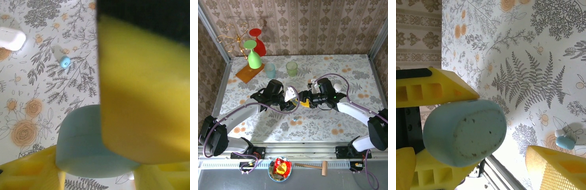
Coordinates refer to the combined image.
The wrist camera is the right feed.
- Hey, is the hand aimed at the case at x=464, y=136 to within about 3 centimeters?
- Yes
